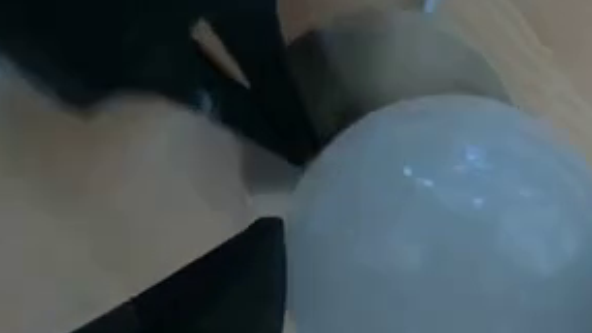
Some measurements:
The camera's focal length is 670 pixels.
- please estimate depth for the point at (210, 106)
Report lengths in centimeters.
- 19.9 cm
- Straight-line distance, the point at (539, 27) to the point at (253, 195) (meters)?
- 0.124 m
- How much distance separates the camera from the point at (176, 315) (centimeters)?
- 7.4 cm
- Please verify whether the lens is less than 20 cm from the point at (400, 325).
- yes
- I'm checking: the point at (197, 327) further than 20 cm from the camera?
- no
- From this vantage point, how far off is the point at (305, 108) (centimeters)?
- 21.2 cm
